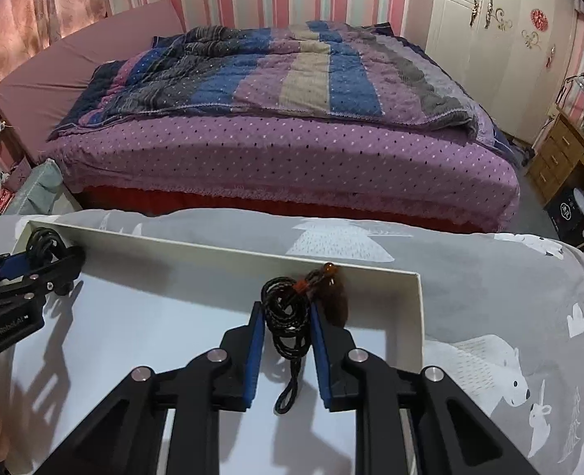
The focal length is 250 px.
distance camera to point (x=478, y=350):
12.6 centimetres
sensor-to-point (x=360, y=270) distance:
12.7 centimetres
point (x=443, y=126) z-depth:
67.0 centimetres
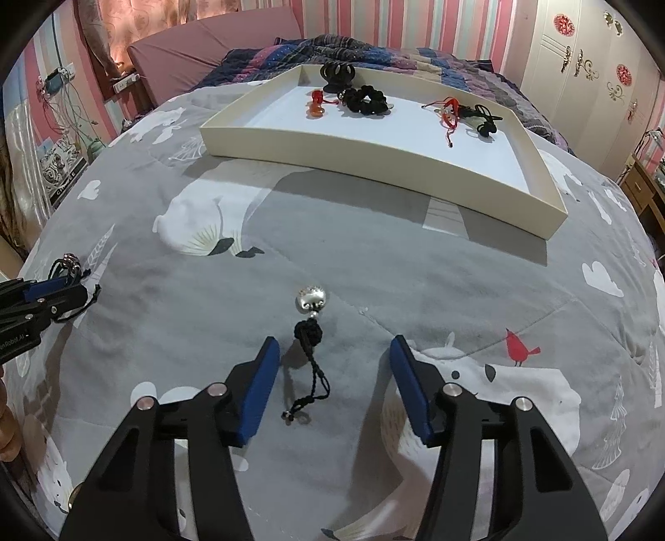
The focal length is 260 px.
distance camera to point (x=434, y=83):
27.0 centimetres
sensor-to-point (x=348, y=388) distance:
11.4 centimetres
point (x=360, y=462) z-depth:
9.5 centimetres
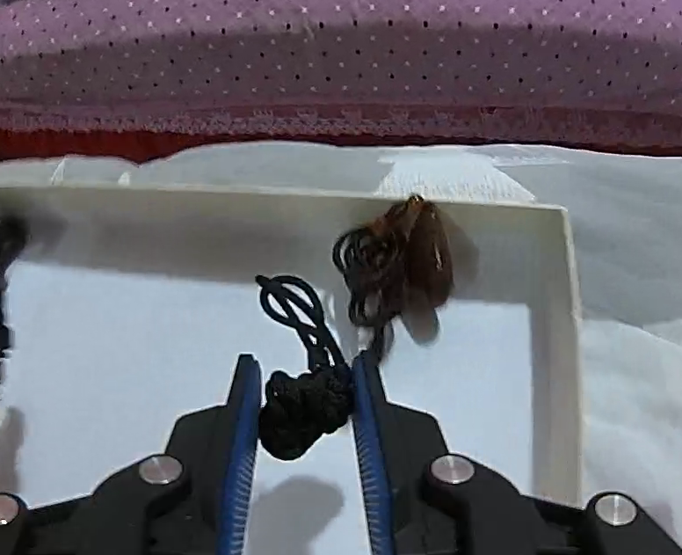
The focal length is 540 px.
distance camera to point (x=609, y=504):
6.6 centimetres
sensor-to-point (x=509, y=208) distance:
18.8 centimetres
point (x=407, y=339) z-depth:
20.4 centimetres
